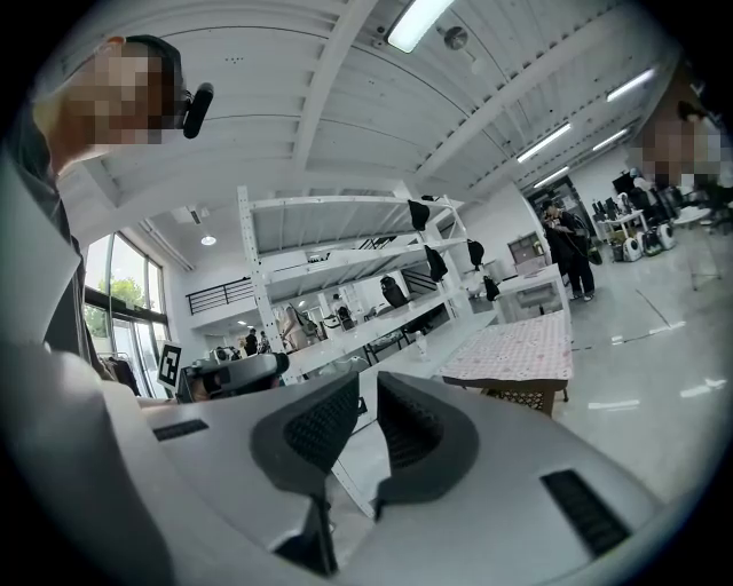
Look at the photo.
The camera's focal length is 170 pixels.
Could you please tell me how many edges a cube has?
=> Twelve edges.
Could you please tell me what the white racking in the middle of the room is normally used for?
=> It is normally used for storing and organising items on its levels.
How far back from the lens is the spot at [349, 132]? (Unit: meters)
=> 1.44 m
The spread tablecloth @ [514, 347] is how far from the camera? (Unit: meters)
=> 0.73 m
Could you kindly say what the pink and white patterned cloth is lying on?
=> The cloth is lying on top of a table to the right of the gripper's tips.
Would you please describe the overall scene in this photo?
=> This is a wide, fisheye view of a bright indoor workspace with a white ceiling, strip lights and a shiny pale floor. A dark-tipped gripper fills the foreground, with white shelves and a cloth-covered surface beyond it. A person wearing a cap leans in at the upper left, and other people and equipment can be seen in the background.
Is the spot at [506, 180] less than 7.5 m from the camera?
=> yes
